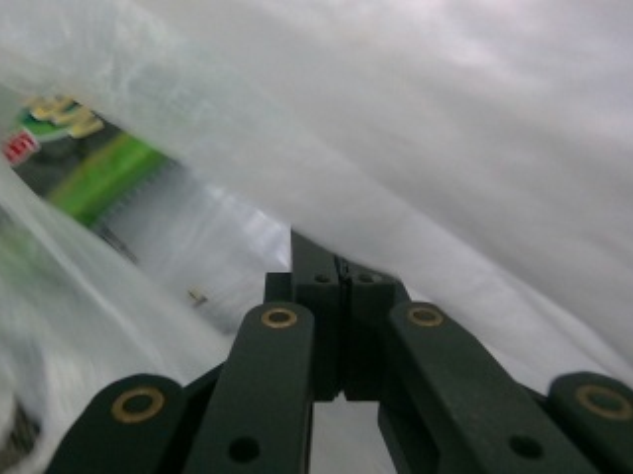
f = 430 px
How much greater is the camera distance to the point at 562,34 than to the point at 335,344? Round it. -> Roughly 3 inches.
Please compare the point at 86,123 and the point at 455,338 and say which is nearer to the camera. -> The point at 455,338.
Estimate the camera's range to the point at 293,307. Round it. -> Roughly 3 inches.
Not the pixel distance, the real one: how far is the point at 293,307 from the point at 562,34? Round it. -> Roughly 6 inches.
